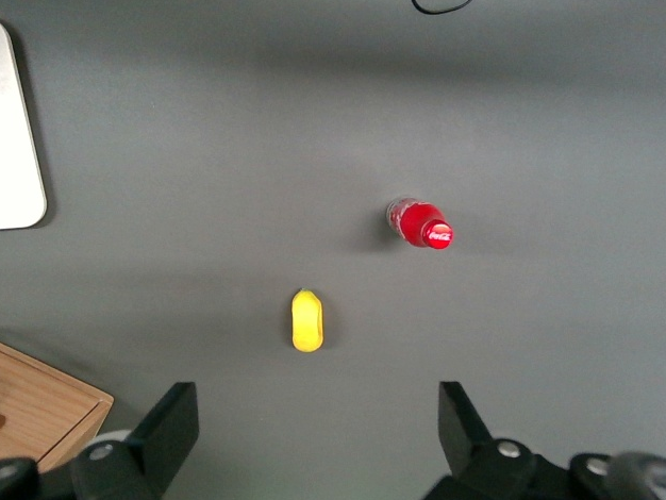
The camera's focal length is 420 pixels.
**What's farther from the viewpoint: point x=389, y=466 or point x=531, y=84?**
point x=389, y=466

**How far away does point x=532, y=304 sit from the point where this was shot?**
approximately 63.4 cm

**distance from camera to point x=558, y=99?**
approximately 57.1 cm

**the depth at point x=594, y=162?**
approximately 59.2 cm

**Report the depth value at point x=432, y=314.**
approximately 63.2 cm

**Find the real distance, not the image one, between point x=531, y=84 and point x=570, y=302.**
approximately 32.5 cm

